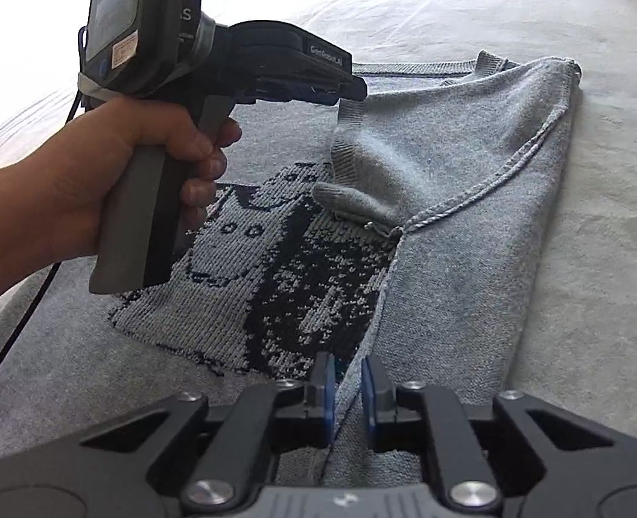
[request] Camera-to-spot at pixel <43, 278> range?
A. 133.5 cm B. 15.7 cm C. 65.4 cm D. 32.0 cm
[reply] D
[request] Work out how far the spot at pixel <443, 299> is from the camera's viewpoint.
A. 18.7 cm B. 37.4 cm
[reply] A
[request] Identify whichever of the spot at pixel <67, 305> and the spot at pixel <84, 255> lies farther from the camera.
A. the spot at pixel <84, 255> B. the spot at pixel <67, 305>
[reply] B
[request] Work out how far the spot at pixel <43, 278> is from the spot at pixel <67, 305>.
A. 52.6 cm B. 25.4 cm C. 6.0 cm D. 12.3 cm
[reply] C
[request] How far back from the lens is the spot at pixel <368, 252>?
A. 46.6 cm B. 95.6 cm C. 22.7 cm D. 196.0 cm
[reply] C
